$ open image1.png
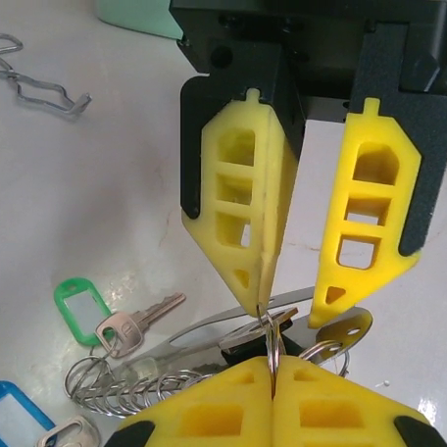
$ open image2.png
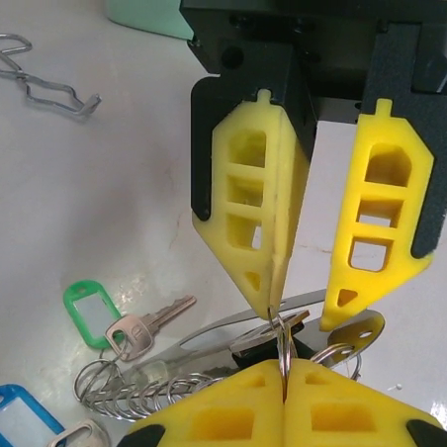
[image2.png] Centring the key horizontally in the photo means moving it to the right.
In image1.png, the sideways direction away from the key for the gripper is right.
